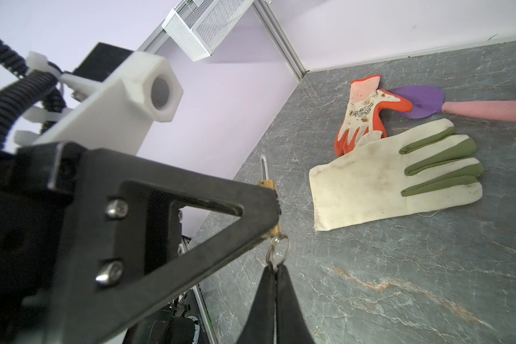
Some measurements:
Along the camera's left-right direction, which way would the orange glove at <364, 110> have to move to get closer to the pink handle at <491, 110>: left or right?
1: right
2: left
1

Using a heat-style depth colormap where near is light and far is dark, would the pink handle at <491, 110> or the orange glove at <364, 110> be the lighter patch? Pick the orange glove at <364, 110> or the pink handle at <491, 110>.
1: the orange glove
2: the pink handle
2

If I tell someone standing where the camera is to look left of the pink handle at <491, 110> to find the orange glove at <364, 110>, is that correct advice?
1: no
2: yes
2

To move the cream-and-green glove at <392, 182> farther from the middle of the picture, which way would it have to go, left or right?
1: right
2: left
1

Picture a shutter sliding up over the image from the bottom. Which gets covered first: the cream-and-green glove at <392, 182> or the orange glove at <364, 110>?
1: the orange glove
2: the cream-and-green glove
2

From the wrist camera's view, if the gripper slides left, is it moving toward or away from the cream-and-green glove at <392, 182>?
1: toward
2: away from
2

